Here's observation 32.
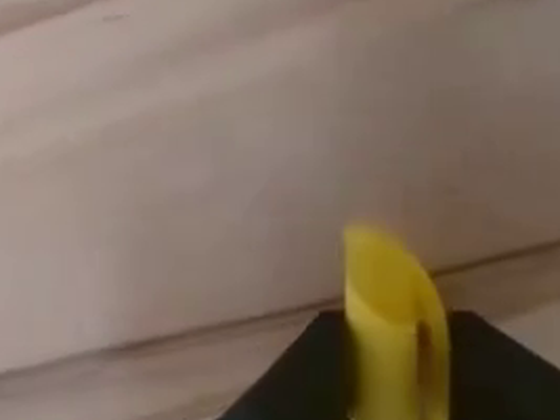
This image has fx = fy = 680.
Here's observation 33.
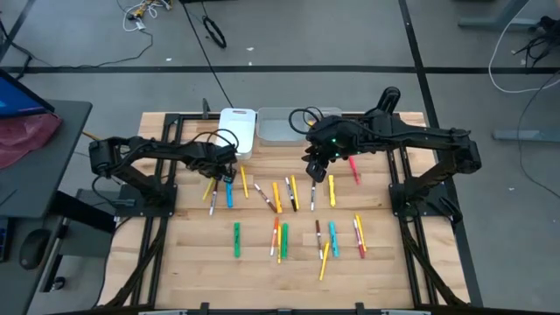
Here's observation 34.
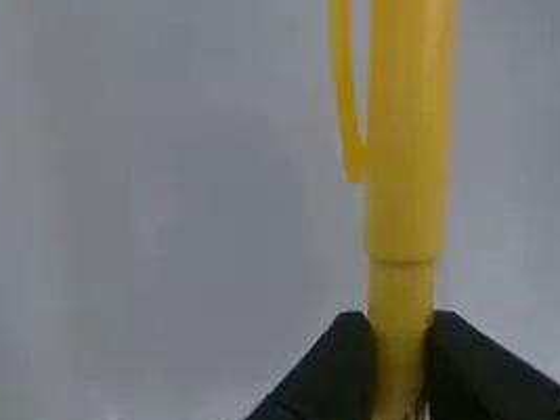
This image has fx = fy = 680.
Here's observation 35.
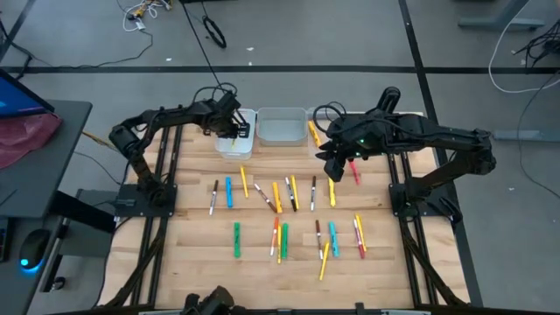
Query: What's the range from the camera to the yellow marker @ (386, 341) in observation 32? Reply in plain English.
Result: Its depth is about 0.094 metres.
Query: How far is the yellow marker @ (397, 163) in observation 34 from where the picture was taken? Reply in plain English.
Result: I'd say 0.090 metres.
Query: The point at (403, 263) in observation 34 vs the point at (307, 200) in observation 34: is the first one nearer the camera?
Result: Yes.
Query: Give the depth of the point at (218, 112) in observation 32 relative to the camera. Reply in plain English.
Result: Roughly 0.103 metres from the viewpoint.
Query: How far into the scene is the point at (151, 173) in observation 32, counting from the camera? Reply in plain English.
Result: That's 0.106 metres.
